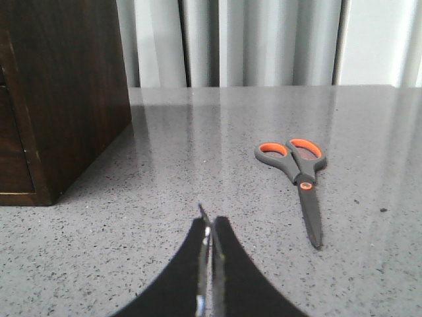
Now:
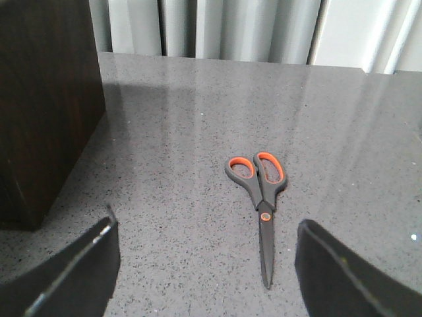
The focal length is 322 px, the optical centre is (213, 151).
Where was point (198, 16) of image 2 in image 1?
[220, 45]
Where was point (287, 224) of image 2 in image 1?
[333, 194]
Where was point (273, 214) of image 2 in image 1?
[314, 186]
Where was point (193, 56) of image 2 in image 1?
[217, 85]
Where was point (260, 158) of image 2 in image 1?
[293, 143]
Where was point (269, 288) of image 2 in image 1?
[319, 249]
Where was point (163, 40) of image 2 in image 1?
[188, 73]
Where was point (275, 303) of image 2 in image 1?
[330, 263]
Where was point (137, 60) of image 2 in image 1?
[163, 90]
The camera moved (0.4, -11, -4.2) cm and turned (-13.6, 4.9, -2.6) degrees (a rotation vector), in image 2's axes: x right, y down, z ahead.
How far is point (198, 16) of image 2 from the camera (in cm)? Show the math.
In image 1: (220, 45)
Lens distortion: small
Corrected for the turn = (220, 45) rotated by (13.6, -4.9, 2.6) degrees = (199, -49)
Parallax in y = -49 - 16 = -65 px
Pixels from centre = -49 - 151 = -200 px
Depth = (focal length · move down - pixels from centre · move ahead) / parallax = (322 · (-11) - (-200) · (-4.2)) / (-65) = (-3542 - 840) / (-65) = -4382 / (-65) = 67.4 cm
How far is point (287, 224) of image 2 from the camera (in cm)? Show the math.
In image 1: (333, 194)
Lens distortion: small
Corrected for the turn = (333, 194) rotated by (13.6, -4.9, 2.6) degrees = (302, 122)
Parallax in y = 122 - 224 = -102 px
Pixels from centre = 122 - 151 = -29 px
Depth = (focal length · move down - pixels from centre · move ahead) / parallax = (322 · (-11) - (-29) · (-4.2)) / (-102) = (-3542 - 121.8) / (-102) = -3663.8 / (-102) = 35.9 cm
